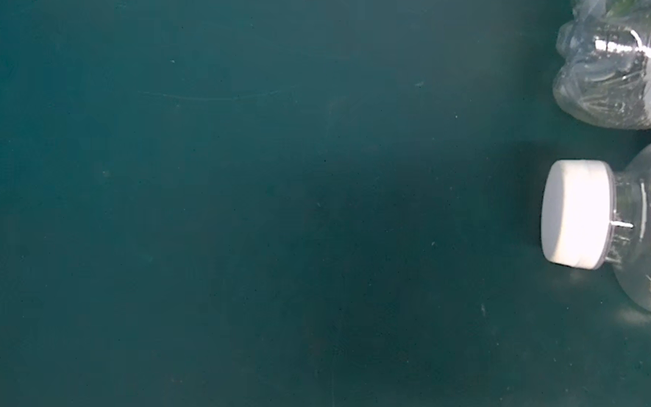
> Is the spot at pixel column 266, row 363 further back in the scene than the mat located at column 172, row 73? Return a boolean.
false
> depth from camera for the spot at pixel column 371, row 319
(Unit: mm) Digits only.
213
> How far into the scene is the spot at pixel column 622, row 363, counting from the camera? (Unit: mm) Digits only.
188
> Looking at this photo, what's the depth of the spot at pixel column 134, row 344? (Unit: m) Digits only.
0.233
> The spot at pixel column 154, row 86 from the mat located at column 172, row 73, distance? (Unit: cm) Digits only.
1.0
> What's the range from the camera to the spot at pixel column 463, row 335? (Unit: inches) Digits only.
8.0
